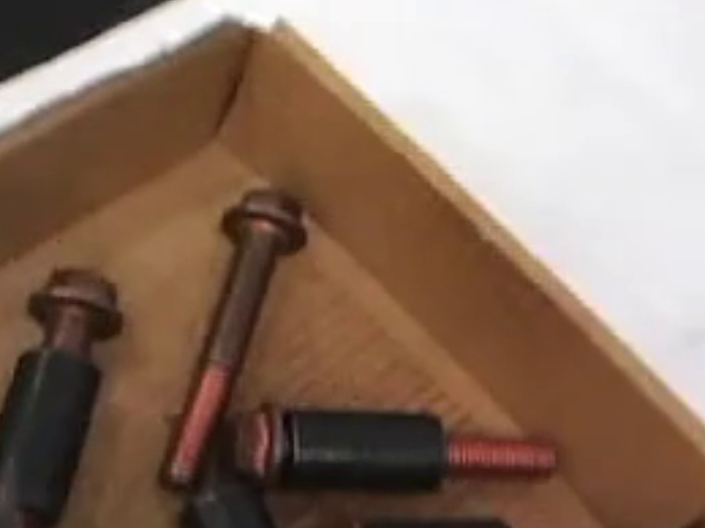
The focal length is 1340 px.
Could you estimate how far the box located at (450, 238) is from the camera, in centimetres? Maybe 30.5 cm.
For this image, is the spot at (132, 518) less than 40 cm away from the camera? Yes.
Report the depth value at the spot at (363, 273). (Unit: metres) 0.328 m, roughly.
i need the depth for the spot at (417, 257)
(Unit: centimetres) 31.4 cm.
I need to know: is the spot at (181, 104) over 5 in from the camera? Yes.
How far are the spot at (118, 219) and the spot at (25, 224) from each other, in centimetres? Around 2.6 cm, point to point.
